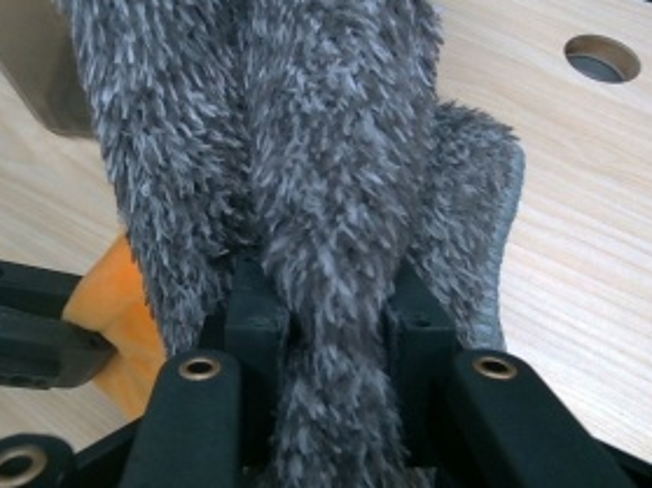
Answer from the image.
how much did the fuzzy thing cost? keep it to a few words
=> can't tell from the photo
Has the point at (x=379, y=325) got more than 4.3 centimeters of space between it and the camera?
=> Yes.
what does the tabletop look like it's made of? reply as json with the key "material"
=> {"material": "wood or wood-look laminate"}
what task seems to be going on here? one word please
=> folding
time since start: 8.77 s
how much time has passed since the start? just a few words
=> 8.77 seconds
